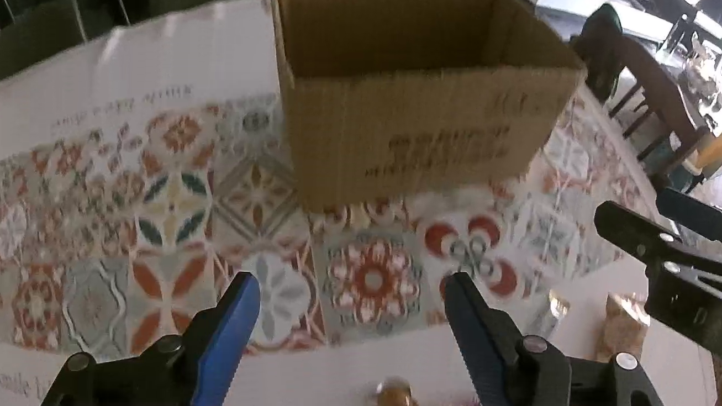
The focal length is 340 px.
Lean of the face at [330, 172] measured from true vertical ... 3°
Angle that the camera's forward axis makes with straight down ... 30°
